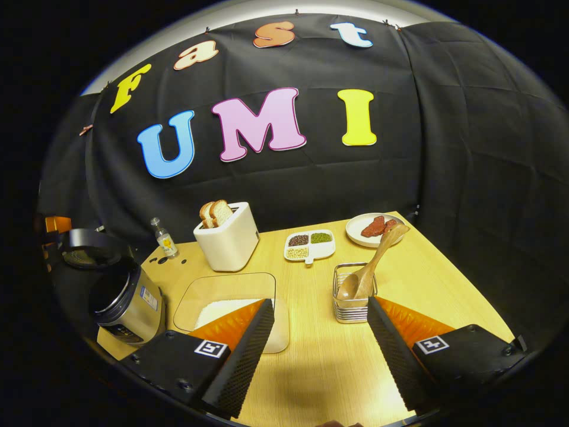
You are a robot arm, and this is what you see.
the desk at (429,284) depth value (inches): 12.0
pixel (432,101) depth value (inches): 22.6
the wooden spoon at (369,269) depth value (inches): 11.0
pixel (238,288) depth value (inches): 14.9
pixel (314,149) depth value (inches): 29.0
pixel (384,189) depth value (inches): 32.2
